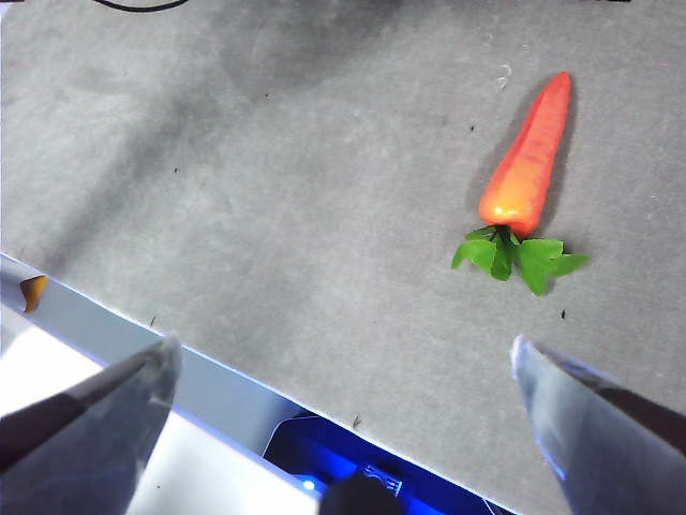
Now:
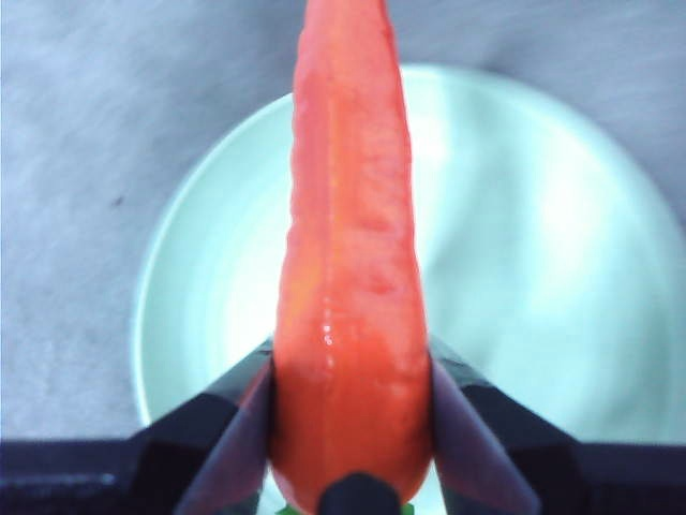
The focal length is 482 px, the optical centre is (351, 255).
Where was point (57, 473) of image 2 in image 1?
on the gripper
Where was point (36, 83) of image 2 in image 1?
[137, 127]
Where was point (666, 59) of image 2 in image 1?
[409, 45]
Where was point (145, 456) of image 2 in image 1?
on the gripper
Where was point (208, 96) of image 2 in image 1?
[220, 111]
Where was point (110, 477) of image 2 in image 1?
on the gripper
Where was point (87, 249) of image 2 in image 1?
[172, 190]
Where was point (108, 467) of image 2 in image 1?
on the gripper
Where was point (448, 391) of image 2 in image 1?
on the gripper
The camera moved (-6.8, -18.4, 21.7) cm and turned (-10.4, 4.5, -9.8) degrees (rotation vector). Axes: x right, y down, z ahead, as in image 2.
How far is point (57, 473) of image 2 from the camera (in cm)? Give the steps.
In image 1: it moves with the camera, so can't triangulate
Estimated depth ≈ 5.3 cm
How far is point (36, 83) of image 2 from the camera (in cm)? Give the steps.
In image 1: (137, 127)
Lens distortion: small
Without the rotation = (137, 127) rotated by (10.4, -4.5, 9.8) degrees = (107, -23)
Shift in y = -23 - 83 = -106 px
Pixels from centre = -23 - 255 = -278 px
Depth = (focal length · move down - pixels from centre · move ahead) / shift = (482 · (-18.4) - (-278) · 21.7) / (-106) = (-8868.8 - (-6032.6)) / (-106) = -2836.2 / (-106) = 26.8 cm
